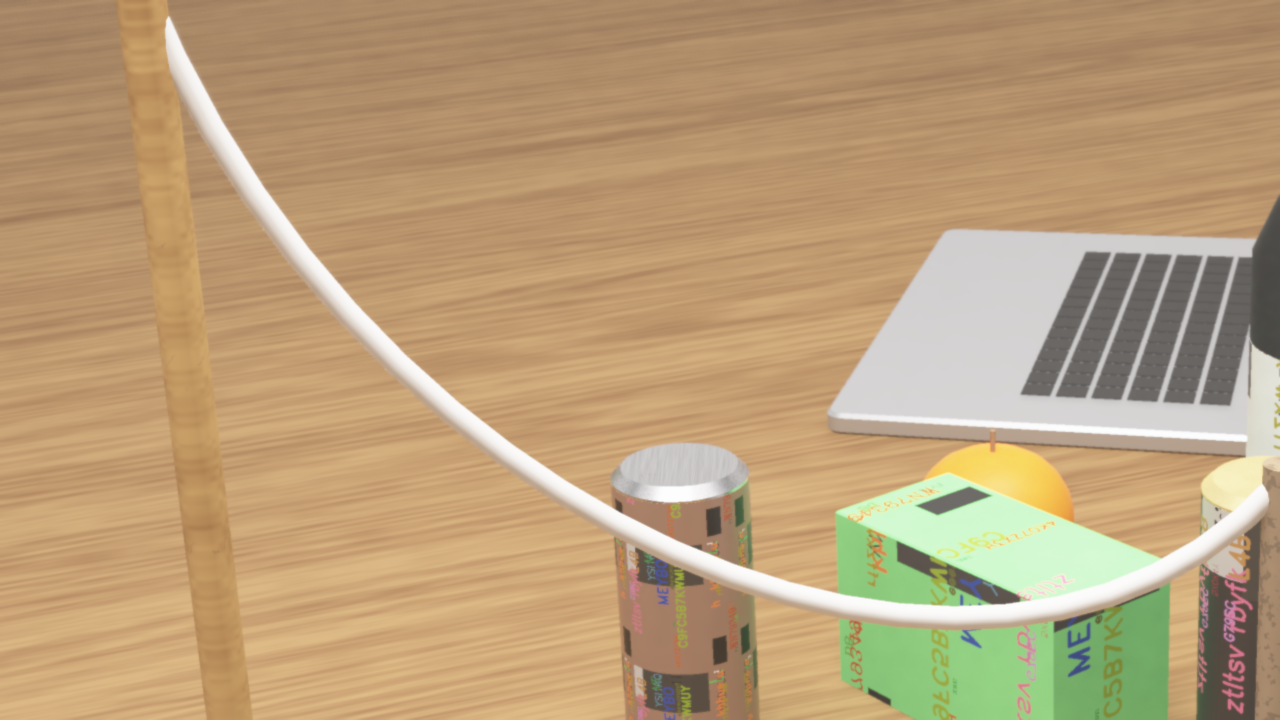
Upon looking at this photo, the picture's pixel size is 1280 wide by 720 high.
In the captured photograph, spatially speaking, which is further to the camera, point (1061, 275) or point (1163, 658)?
point (1061, 275)

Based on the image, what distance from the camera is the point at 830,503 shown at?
124.1cm

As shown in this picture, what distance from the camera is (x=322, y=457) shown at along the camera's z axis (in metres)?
1.34

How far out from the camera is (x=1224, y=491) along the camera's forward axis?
2.910 ft

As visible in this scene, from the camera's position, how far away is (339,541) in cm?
122.9

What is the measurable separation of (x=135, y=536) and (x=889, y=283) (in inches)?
21.43

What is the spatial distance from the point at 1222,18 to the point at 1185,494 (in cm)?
113.9

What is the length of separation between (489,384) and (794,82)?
2.497ft

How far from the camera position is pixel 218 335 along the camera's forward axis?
155.0 cm

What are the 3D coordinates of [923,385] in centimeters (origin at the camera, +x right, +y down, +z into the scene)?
(15.6, 1.4, 136.0)

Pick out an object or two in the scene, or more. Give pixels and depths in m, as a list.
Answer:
- box [996, 564]: 0.970 m

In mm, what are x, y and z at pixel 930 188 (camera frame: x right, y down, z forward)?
(209, -124, 1780)

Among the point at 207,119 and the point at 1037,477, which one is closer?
the point at 207,119

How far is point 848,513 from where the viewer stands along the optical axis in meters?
1.03

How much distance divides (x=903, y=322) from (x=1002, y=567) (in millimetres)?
507

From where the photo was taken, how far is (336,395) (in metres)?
1.43

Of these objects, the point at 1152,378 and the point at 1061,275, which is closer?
the point at 1152,378

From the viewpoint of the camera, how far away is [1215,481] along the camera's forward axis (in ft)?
2.94
